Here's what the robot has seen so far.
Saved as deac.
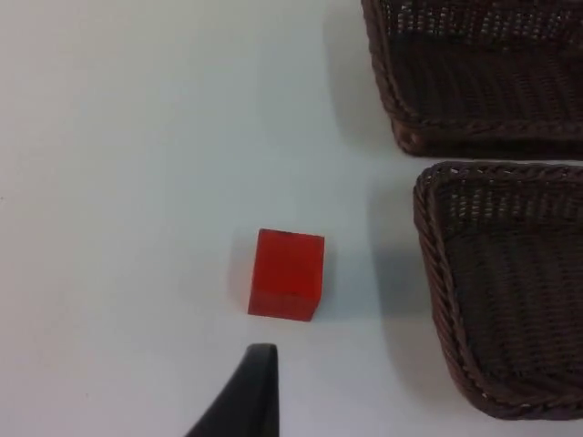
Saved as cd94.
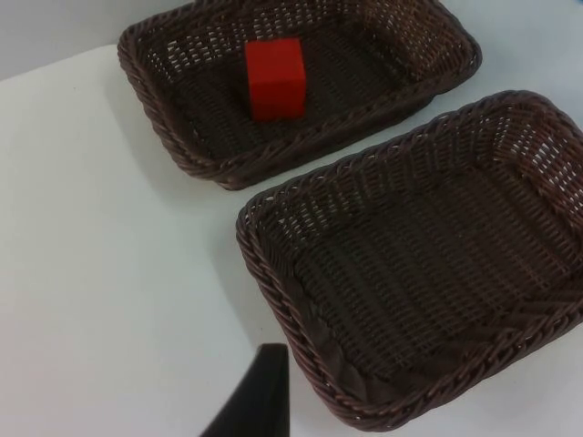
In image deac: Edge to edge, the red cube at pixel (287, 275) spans 0.049 m.
